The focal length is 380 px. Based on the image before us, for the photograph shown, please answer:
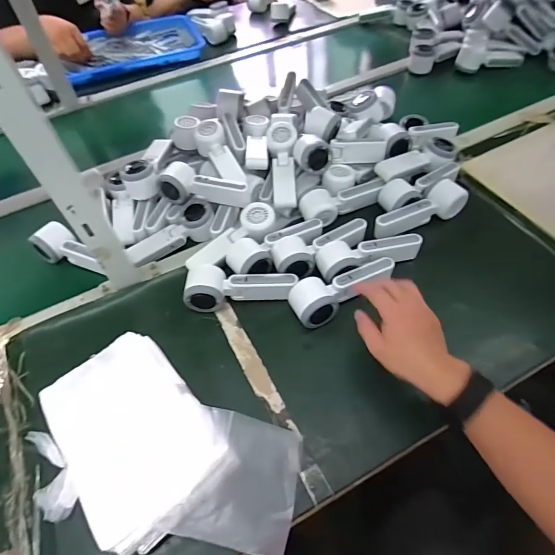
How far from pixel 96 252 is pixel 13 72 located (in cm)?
23.7

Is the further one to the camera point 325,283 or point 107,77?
point 107,77

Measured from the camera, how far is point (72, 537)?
43.3 cm

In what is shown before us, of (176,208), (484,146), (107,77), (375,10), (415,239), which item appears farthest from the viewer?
(375,10)

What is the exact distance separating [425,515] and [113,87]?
1232mm

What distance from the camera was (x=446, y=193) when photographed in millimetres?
640

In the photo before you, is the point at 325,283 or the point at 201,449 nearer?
the point at 201,449

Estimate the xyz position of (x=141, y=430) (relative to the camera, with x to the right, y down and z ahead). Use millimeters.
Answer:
(-164, 184, 463)

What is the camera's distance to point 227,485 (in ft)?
1.381

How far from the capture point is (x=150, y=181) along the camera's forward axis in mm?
677

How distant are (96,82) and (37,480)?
100.8 centimetres

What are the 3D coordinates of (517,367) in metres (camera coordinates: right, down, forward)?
(0.324, 0.121, 0.517)

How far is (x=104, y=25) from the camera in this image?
1.126 metres

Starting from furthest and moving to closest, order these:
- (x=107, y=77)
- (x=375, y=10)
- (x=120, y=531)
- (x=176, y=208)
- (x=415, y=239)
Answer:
1. (x=375, y=10)
2. (x=107, y=77)
3. (x=176, y=208)
4. (x=415, y=239)
5. (x=120, y=531)

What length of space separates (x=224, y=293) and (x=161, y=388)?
0.158 m

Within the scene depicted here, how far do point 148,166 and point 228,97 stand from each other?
214 millimetres

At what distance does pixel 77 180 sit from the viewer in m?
0.472

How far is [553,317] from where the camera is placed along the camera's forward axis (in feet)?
1.735

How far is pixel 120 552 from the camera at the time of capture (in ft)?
1.270

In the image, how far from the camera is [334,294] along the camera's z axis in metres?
0.556

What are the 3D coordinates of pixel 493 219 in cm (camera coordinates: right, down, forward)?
(35.3, -9.5, 62.7)

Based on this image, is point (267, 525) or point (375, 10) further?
point (375, 10)

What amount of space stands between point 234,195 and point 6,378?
437mm
